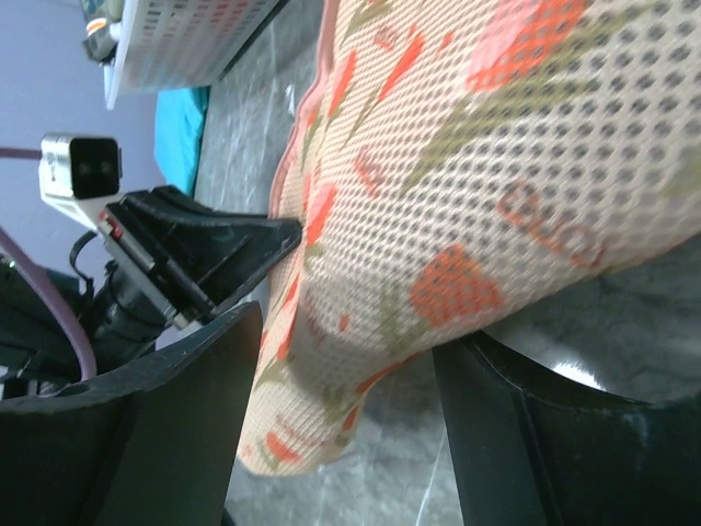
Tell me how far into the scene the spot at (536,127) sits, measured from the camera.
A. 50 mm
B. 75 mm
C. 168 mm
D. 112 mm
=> B.
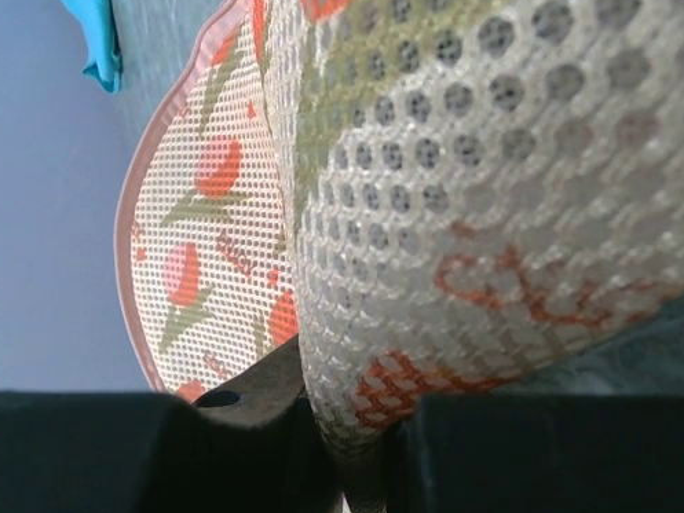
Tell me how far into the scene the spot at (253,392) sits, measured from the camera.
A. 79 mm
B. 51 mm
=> A.
